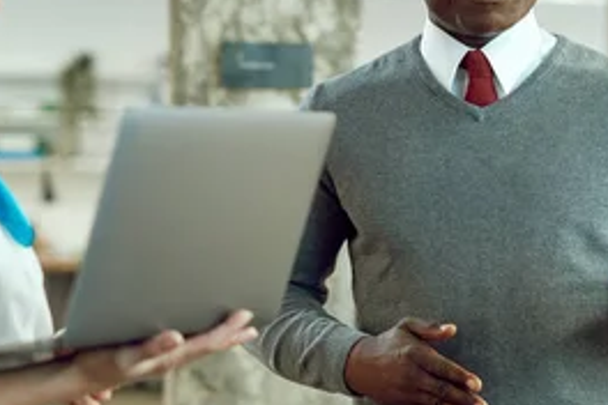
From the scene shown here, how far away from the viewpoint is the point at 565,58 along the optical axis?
2.29 m

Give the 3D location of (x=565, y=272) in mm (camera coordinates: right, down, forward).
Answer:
(335, 90, 2139)

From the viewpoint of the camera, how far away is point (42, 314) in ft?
6.01

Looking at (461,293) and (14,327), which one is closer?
(14,327)

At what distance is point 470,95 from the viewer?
226cm

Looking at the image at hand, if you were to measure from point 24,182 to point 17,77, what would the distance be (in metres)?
0.88

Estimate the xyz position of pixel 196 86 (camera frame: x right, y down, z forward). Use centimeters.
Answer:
(-26, -28, 414)

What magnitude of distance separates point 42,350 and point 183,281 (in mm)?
164

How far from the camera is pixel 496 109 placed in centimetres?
223

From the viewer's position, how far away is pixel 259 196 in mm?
1729

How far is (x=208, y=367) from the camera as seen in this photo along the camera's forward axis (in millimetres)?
4171

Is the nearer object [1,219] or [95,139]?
[1,219]

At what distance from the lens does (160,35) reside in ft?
47.8

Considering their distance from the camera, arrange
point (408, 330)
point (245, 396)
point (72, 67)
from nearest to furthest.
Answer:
point (408, 330) → point (245, 396) → point (72, 67)

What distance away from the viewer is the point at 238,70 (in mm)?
4103

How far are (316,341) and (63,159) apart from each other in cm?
1200

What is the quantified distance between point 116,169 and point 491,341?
731 mm

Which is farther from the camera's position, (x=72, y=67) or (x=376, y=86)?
(x=72, y=67)

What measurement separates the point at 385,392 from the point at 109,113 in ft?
40.6

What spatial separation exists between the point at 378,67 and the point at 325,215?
0.72 feet

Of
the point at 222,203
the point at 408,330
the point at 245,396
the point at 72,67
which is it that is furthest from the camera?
the point at 72,67

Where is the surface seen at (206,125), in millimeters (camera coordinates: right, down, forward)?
(-93, -74, 1620)

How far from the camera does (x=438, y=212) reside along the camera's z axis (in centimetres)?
218
